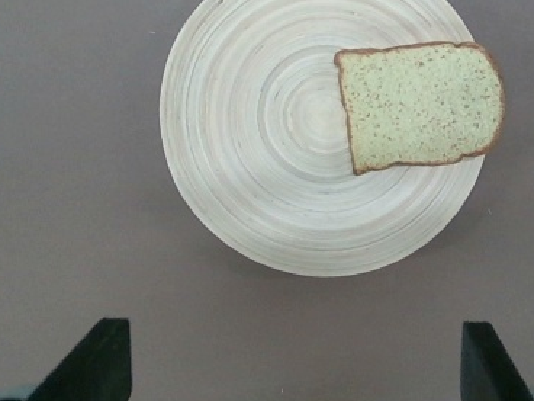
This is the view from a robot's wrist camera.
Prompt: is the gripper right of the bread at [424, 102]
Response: nope

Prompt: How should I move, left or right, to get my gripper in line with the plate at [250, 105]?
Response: left

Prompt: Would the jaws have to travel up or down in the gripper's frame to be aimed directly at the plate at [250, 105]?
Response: up

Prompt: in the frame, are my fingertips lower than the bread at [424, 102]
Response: yep

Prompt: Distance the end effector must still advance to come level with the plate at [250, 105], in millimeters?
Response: 375 millimeters

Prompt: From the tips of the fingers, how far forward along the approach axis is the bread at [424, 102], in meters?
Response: 0.343 meters

